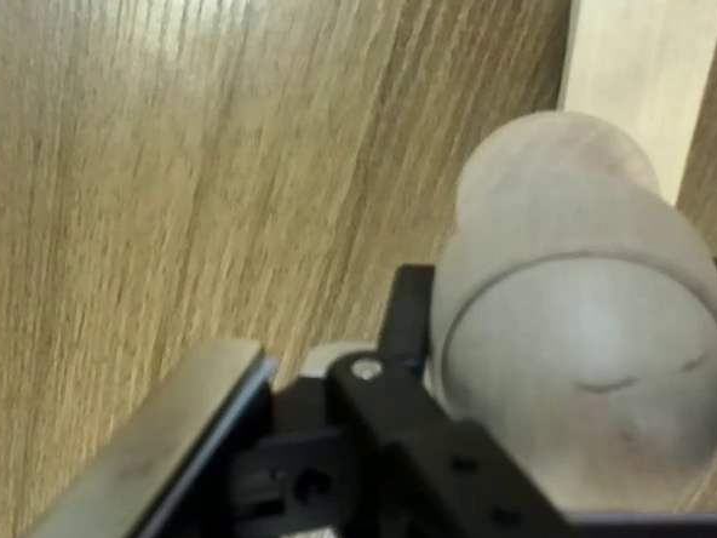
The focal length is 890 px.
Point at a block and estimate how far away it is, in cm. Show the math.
Pixel: (646, 55)
Opposite edges: (565, 58), (707, 83)
Size in pixels = sqrt((707 - 565)**2 + (83 - 58)**2) = 144 px
Actual size ~ 3.1 cm
Depth = focal length * actual size / size in pixels = 890 * 3.1 / 144 = 19.2 cm
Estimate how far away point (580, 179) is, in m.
0.148
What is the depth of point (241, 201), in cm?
25.4
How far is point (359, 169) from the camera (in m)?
0.245
